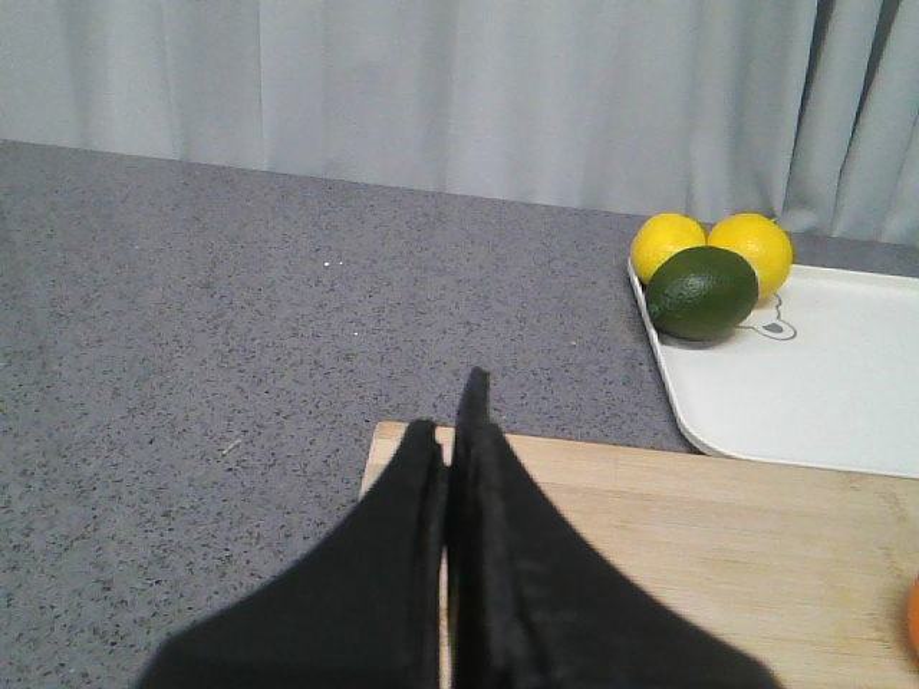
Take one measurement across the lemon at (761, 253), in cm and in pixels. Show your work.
Actual size ≈ 6.6 cm
Endpoints: (728, 218), (785, 278)
Size in pixels = √((785 − 728)² + (278 − 218)²) = 83 px
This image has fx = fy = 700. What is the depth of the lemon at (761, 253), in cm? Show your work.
Depth = focal length × actual size / size in pixels = 700 × 6.6 / 83 = 55.7 cm
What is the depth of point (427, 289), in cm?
55.3
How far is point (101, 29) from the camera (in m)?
0.66
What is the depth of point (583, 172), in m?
0.71
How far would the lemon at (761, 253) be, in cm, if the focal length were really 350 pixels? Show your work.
Depth = focal length × actual size / size in pixels = 350 × 6.6 / 83 = 27.8 cm
